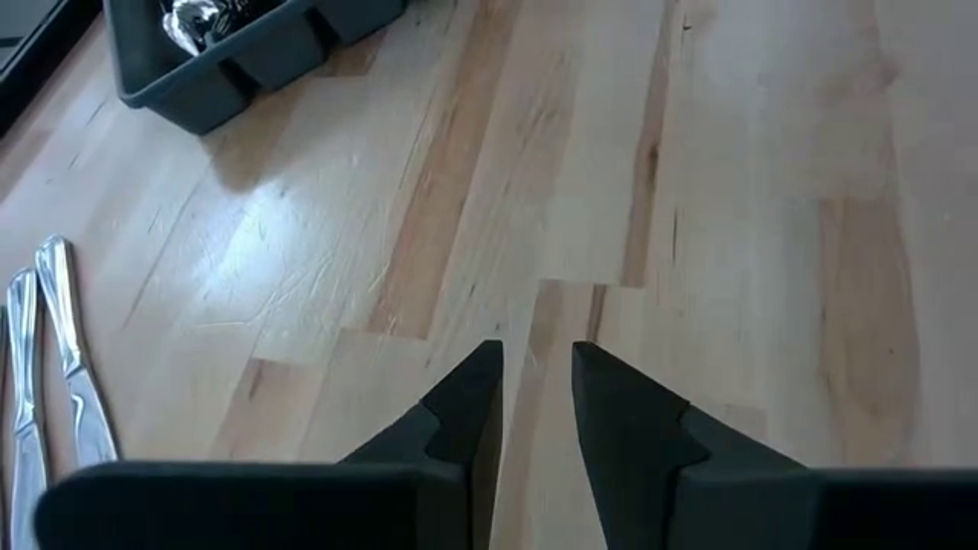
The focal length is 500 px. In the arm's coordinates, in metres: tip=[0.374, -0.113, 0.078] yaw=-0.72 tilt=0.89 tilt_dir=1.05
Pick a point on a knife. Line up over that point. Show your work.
Knife: pixel (52, 258)
Spot straight below the gripper: (575, 442)
Gap right in the picture ≈ -0.307 m
Gap up in the picture ≈ 0.121 m
Picture right, in the arm's axes = (cos(yaw), sin(yaw)) = (cos(-0.72), sin(-0.72)) = (0.752, -0.659)
Picture up, in the arm's axes = (-sin(yaw), cos(yaw)) = (0.659, 0.752)
Move = gap right * picture right + gap up * picture up = -0.307 * (0.752, -0.659) + 0.121 * (0.659, 0.752) = (-0.151, 0.293) m
New position = tip + move = (0.374, -0.113) + (-0.151, 0.293) = (0.223, 0.180) m
Length of the move = sqrt((-0.151)^2 + 0.293^2) = 0.330 m
Lined up before moving (within 0.02 m)? 0.330 >= 0.02, so no
